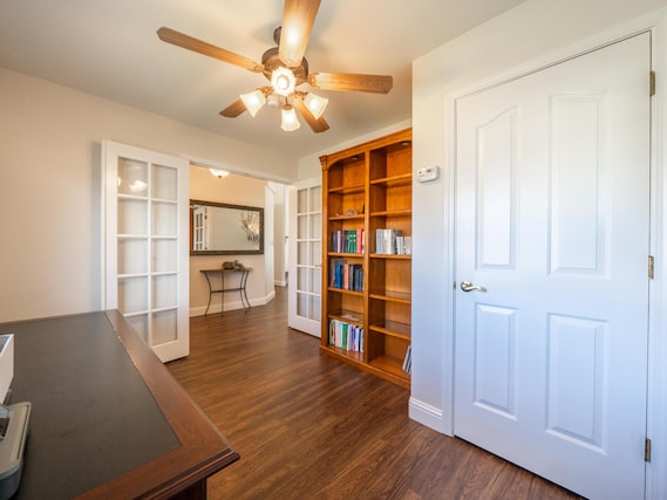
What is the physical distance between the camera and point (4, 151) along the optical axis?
1.97 m

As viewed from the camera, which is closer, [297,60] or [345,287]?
[297,60]

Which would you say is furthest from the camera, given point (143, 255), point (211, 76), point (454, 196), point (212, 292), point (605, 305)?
point (212, 292)

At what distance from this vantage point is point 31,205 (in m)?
2.07

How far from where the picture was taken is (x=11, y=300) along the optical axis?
199 centimetres

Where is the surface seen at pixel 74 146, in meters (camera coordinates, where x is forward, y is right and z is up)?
(2.25, -2.16, 0.86)

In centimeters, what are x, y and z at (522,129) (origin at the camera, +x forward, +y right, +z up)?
(147, 100, 64)

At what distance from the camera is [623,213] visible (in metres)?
1.23

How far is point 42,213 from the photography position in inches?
83.4

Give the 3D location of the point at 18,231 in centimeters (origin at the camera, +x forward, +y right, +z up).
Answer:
(202, -236, 14)

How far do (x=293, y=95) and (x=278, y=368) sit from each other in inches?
91.3

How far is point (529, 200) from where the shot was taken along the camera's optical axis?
146 centimetres

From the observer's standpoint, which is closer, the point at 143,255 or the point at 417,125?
the point at 417,125

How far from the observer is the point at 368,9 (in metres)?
1.49

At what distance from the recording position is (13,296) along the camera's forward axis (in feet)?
6.56

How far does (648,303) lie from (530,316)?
1.40 feet

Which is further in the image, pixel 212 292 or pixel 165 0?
pixel 212 292

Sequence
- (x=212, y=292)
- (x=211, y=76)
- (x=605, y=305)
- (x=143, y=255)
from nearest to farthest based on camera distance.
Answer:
(x=605, y=305) → (x=211, y=76) → (x=143, y=255) → (x=212, y=292)

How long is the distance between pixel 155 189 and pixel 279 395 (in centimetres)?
224

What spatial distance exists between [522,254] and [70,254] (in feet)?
10.8

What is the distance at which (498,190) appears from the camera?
5.11 feet

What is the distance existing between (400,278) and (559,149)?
1.62 meters

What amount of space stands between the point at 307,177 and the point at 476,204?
104 inches
